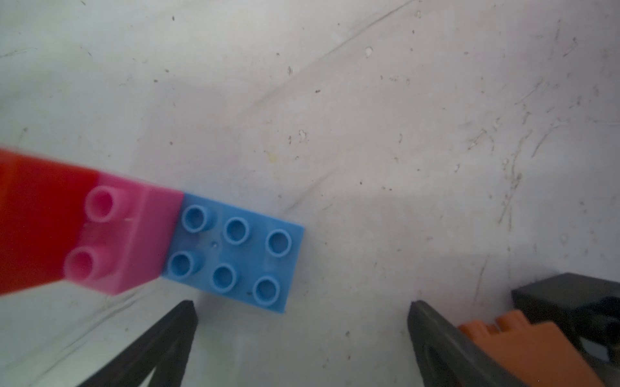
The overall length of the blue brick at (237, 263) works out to 0.047 meters.
